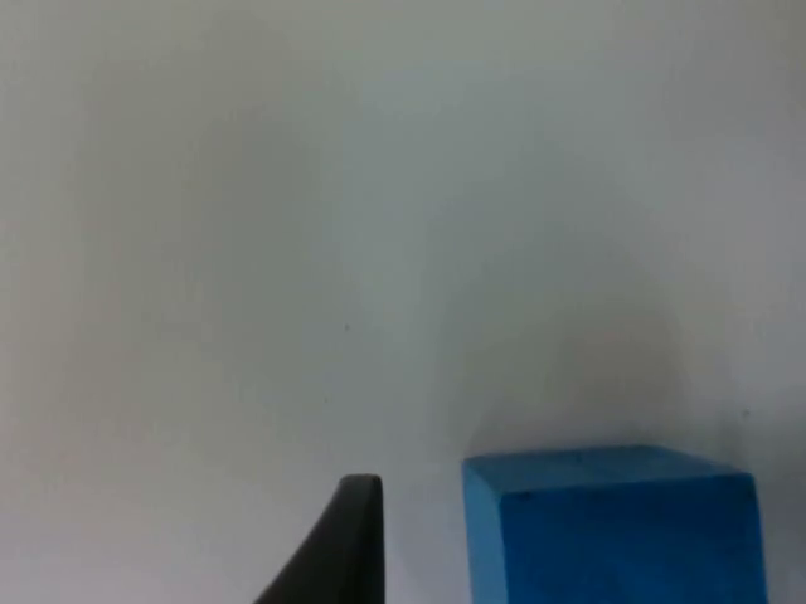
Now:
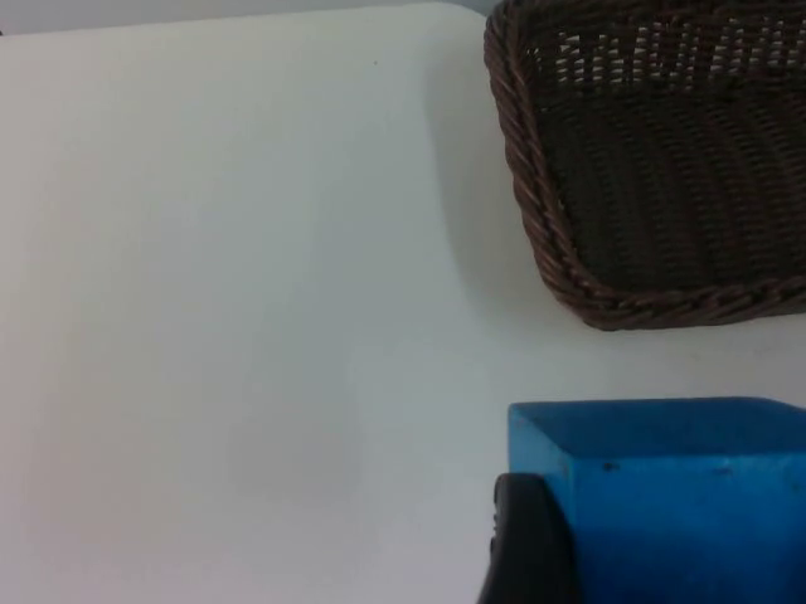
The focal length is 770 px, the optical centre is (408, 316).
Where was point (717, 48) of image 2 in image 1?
out of view
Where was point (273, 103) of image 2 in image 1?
out of view
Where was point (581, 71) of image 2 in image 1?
out of view
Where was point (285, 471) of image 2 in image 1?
[223, 169]
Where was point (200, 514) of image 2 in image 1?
[70, 240]
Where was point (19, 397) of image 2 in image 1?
out of view
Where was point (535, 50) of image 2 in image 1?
out of view
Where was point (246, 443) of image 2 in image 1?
[148, 114]
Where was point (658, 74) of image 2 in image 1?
out of view
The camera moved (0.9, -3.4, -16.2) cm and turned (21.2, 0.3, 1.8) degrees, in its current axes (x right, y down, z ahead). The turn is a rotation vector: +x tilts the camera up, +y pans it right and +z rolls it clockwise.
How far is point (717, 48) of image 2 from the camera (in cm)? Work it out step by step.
Same point in image 1: out of view, so can't triangulate
Depth by eye ≈ 43.0 cm
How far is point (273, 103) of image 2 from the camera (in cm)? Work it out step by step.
Same point in image 1: out of view, so can't triangulate
Depth by eye ≈ 44.7 cm
